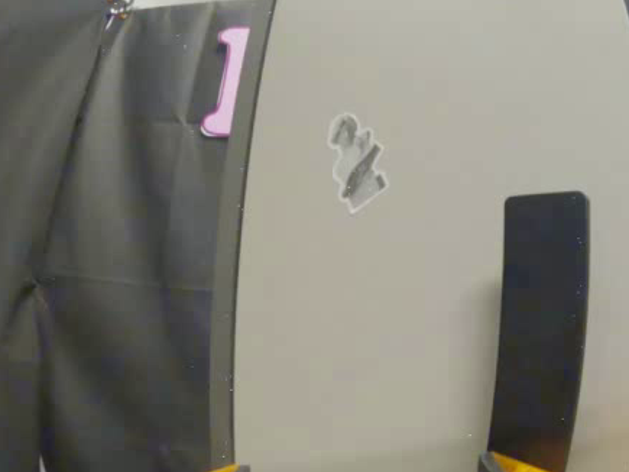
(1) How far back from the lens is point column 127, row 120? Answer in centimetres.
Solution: approx. 107.6 cm
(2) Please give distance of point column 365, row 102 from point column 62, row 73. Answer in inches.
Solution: approx. 43.7 in
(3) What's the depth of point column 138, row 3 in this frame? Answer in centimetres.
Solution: approx. 120.4 cm
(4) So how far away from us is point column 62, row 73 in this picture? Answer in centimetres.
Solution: approx. 102.6 cm
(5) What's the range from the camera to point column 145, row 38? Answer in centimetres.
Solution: approx. 113.8 cm
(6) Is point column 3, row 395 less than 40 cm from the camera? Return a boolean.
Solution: false
